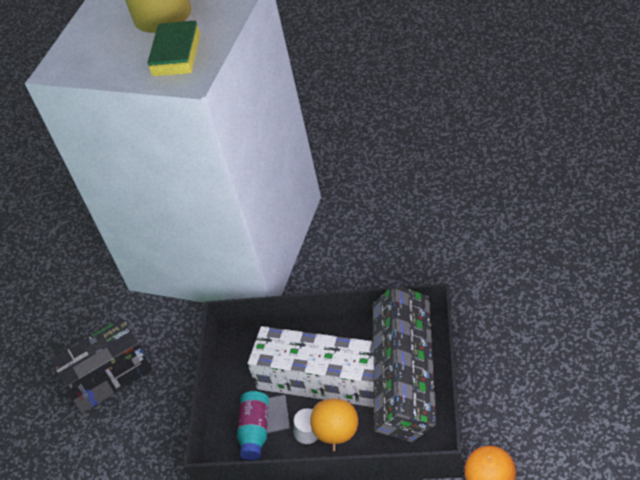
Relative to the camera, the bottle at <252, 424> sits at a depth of 1.46 metres.
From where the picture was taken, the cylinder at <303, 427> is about 1.44 metres away.
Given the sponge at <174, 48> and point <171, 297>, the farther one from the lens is point <171, 297>.
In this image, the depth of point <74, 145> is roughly 1.45 metres.
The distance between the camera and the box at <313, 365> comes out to 1.47 metres.
